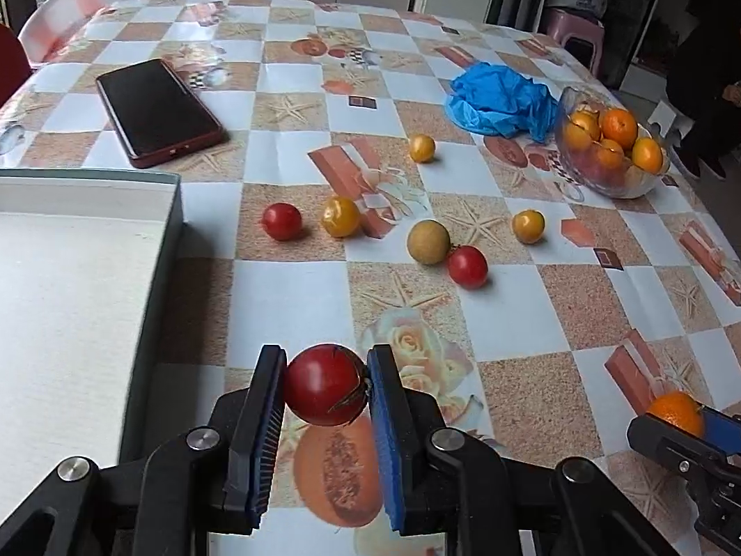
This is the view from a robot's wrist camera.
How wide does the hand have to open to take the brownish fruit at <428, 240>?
2.4 centimeters
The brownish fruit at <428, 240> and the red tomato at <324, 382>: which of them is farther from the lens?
the brownish fruit
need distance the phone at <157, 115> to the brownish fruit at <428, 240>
22.7 centimeters
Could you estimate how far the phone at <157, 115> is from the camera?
30.9 centimeters
